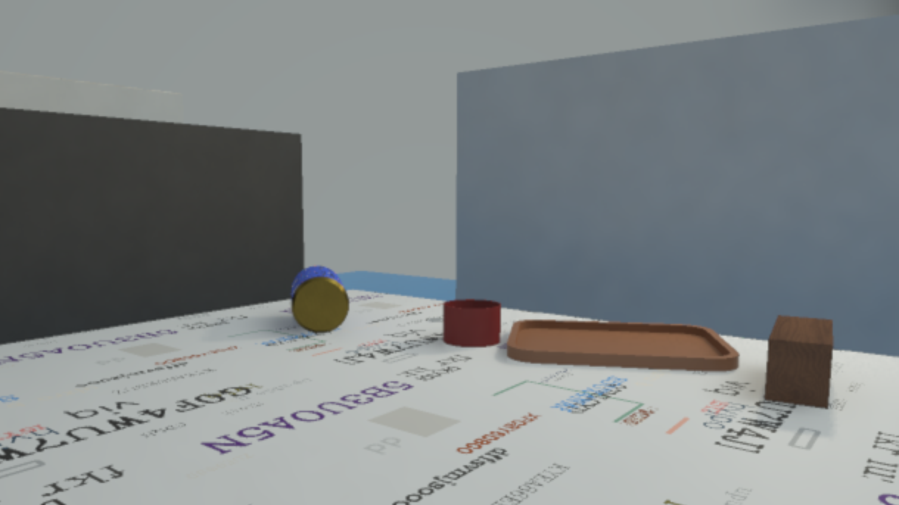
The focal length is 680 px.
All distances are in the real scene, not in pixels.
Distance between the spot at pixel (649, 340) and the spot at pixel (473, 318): 0.193 m
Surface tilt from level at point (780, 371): 90 deg
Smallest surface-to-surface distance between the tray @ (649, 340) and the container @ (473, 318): 0.010 m
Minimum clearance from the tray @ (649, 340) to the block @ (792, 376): 0.028 m
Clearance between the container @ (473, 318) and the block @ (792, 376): 0.260 m
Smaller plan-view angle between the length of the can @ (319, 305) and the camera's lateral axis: 77 deg
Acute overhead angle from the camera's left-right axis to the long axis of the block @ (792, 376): 62 deg
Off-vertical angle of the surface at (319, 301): 0 deg
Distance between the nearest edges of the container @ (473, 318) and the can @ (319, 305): 0.113 m
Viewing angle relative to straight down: 85 deg
